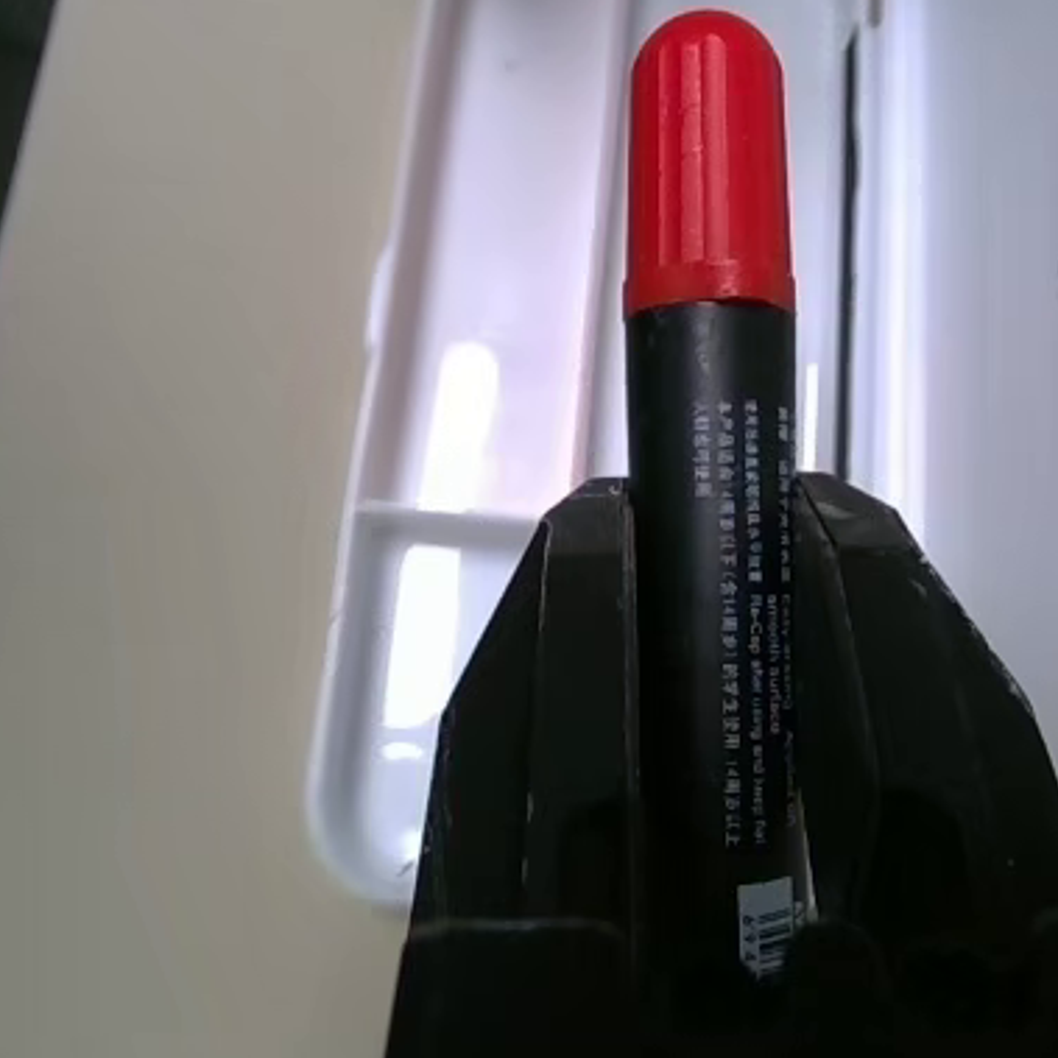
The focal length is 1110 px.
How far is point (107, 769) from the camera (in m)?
0.181
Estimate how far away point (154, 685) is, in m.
0.185
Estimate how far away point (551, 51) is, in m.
0.220
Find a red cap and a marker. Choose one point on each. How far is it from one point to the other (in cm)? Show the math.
Red cap: pixel (710, 143), depth ≈ 12.3 cm
Marker: pixel (710, 277), depth ≈ 12.1 cm
Difference across the image ≈ 1.6 cm
Depth difference = 12.3 - 12.1 = 0.2 cm
Total distance = sqrt(difference across the image^2 + depth difference^2) = sqrt(1.6^2 + 0.2^2) = 1.6 cm
